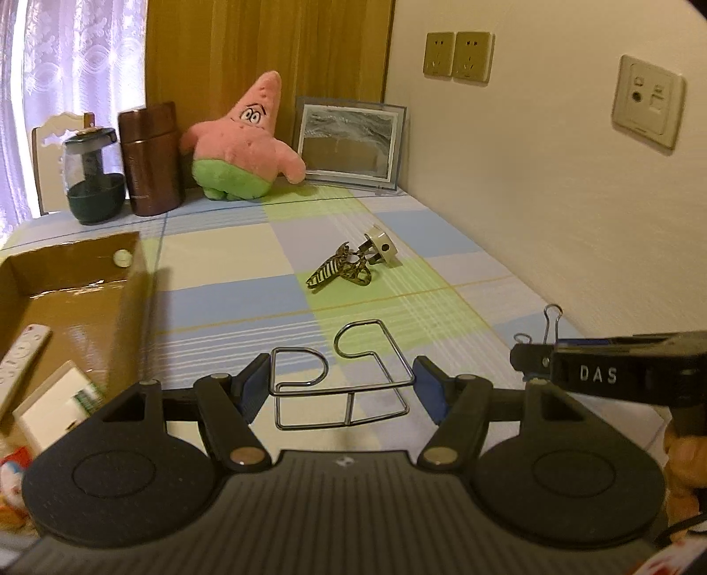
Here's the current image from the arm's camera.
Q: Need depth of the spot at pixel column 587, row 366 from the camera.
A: about 0.114 meters
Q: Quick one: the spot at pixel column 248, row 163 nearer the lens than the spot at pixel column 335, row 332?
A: no
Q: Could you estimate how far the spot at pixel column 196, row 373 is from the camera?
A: about 0.255 meters
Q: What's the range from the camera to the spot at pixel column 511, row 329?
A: about 0.332 meters
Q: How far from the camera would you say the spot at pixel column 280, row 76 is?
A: about 0.549 meters
